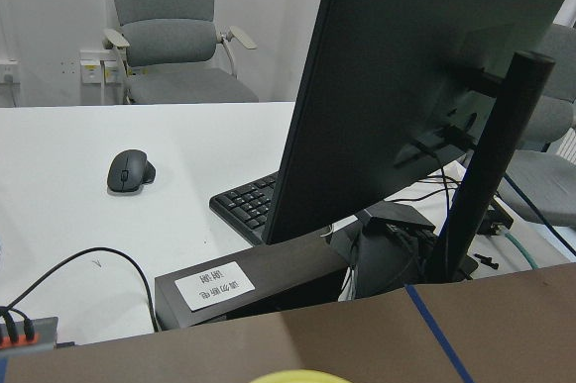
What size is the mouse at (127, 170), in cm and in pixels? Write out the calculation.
Real size ~ 7.6 cm
Edges: (109, 170), (155, 170)
Size in the image = 155 - 109 = 46 px
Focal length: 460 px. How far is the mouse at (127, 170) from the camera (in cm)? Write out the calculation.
Distance = focal length * real size / size in the image = 460 * 7.6 / 46 = 76.0 cm
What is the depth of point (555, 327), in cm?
48.7
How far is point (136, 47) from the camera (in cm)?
191.6
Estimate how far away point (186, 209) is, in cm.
74.2
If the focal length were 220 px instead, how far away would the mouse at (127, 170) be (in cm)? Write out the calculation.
Distance = focal length * real size / size in the image = 220 * 7.6 / 46 = 36.3 cm
